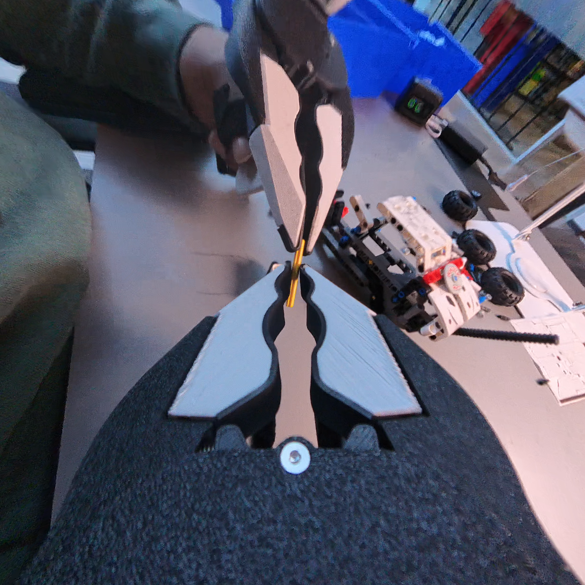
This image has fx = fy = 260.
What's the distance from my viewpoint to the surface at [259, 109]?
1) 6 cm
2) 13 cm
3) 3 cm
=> 2) 13 cm
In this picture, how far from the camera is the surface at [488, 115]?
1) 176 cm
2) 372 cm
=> 2) 372 cm
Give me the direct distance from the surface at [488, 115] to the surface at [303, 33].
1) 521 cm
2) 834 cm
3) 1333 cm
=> 1) 521 cm
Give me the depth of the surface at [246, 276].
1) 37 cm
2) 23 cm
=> 2) 23 cm
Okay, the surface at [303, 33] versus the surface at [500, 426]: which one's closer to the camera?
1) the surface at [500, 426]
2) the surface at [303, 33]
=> 2) the surface at [303, 33]
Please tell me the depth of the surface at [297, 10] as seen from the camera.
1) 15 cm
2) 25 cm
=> 1) 15 cm
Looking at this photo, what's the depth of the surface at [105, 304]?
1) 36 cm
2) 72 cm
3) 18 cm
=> 3) 18 cm
